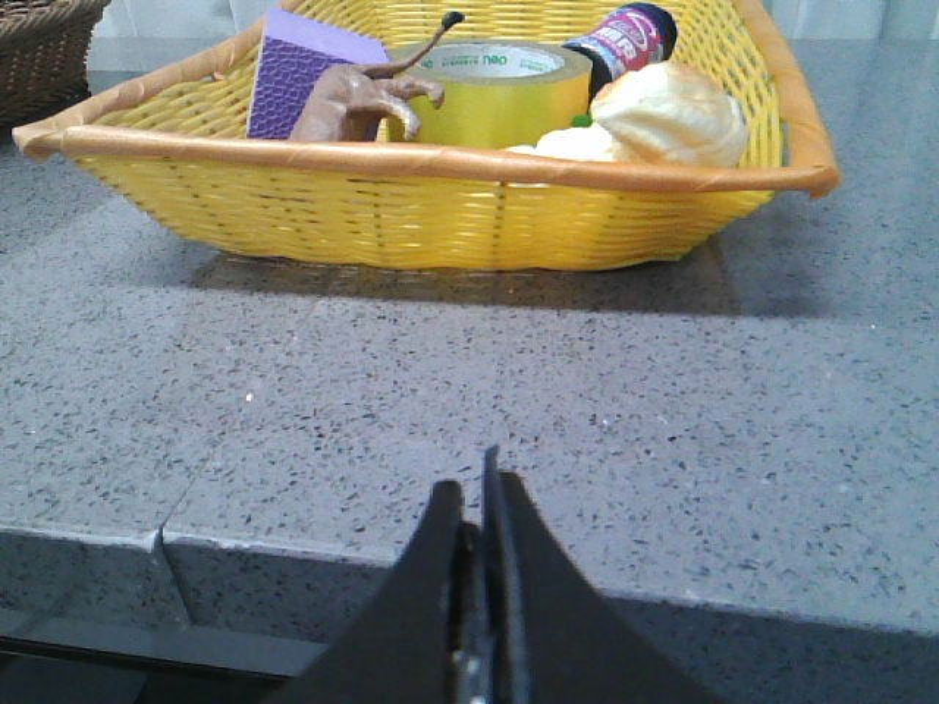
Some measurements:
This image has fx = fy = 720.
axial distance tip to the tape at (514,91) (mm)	266
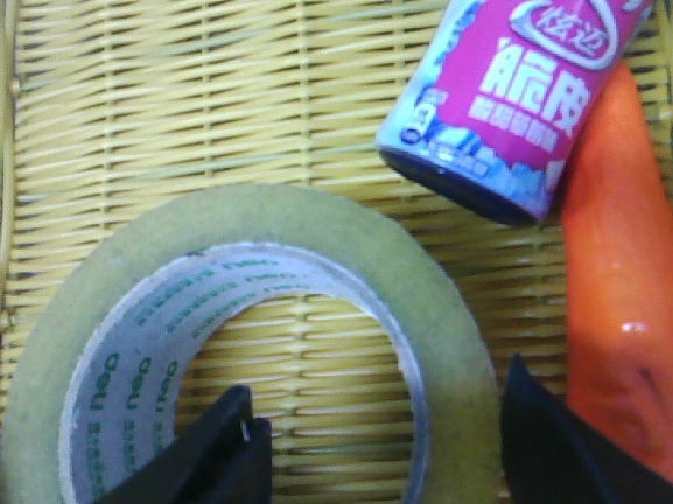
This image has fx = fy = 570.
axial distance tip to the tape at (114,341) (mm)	19
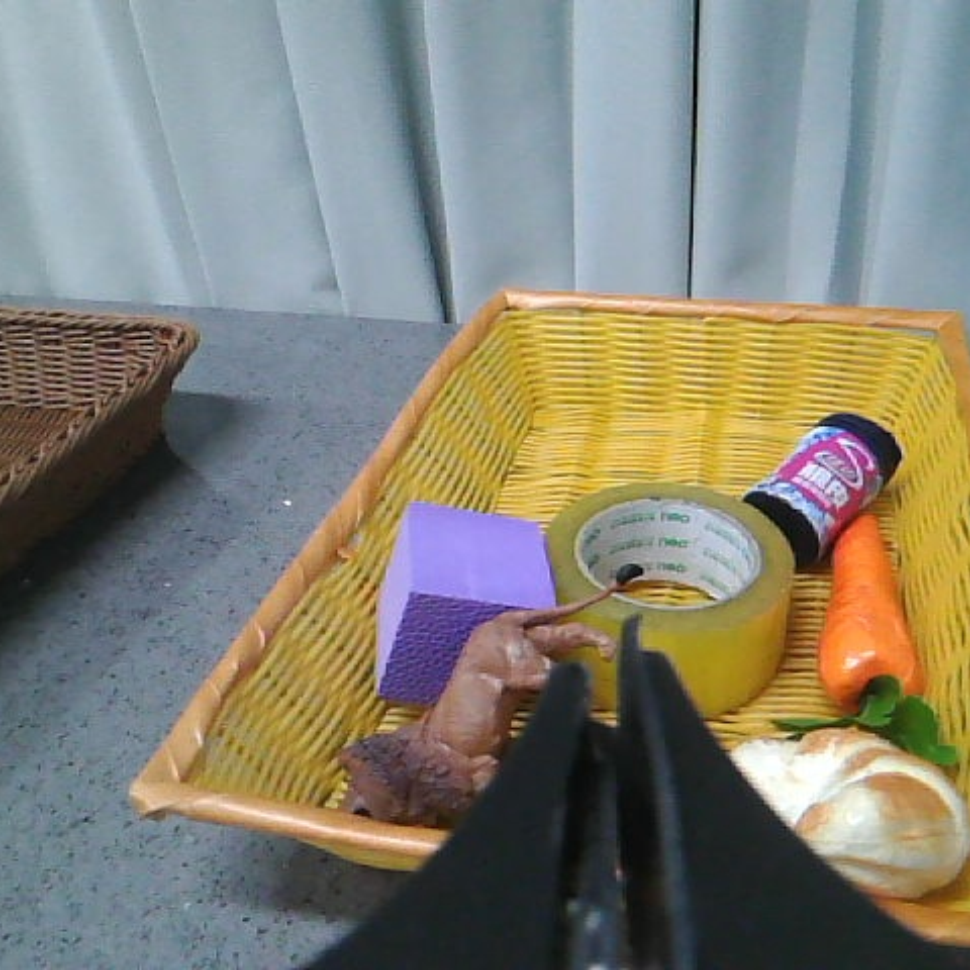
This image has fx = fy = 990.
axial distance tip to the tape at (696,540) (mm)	330
